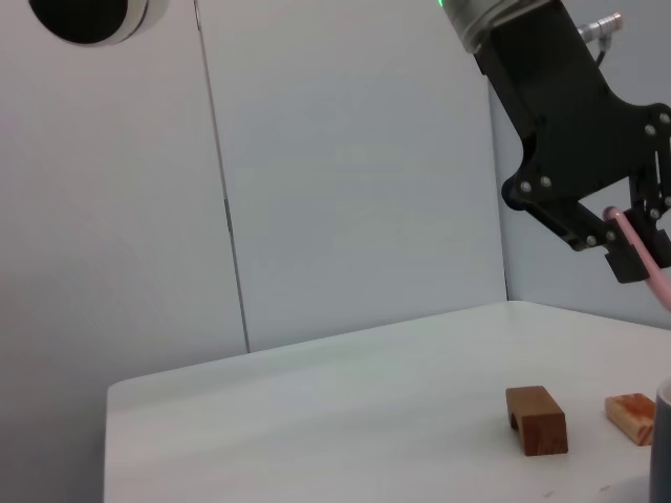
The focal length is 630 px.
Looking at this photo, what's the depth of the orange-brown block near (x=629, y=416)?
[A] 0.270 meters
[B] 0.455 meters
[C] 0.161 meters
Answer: B
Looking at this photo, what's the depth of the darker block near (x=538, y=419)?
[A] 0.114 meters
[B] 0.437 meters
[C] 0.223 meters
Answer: B
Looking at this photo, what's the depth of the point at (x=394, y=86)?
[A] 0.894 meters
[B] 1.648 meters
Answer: A
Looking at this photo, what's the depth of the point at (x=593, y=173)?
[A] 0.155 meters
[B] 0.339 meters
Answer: B
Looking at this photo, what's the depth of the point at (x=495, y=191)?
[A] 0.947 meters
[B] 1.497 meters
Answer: A
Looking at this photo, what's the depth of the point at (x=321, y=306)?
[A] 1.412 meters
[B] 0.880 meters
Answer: B
